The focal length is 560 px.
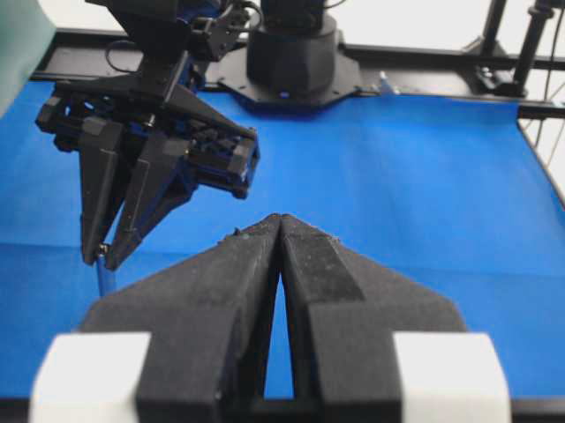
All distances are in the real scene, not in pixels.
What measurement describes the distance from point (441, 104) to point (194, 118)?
0.524m

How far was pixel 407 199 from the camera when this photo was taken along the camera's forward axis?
0.614 meters

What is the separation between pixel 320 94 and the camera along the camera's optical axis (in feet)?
2.482

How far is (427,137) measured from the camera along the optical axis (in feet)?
2.368

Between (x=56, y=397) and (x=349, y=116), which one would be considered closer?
(x=56, y=397)

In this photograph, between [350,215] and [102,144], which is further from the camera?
[350,215]

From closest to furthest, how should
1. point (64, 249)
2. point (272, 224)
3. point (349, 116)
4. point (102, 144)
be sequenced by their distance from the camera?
point (272, 224) < point (102, 144) < point (64, 249) < point (349, 116)

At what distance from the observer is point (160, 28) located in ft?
1.063

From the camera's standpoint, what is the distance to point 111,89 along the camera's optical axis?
329mm

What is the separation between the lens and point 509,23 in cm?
96.3

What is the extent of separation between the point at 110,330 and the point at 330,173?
0.596m

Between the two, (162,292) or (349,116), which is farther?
(349,116)

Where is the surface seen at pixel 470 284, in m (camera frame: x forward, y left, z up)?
(0.519, -0.184, -0.071)

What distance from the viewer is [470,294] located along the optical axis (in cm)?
50.8

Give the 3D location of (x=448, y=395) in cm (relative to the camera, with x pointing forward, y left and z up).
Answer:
(5.0, -1.6, -1.7)

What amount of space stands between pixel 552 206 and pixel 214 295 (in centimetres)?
63.4

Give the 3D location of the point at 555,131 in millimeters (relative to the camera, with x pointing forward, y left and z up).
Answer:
(792, -401, 108)

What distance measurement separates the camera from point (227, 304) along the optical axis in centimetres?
6.5

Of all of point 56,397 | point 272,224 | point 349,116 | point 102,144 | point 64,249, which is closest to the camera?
point 56,397

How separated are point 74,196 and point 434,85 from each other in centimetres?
53.6

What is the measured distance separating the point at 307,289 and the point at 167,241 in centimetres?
48.4

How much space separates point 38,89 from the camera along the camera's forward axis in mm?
762

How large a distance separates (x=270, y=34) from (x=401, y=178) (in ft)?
0.823
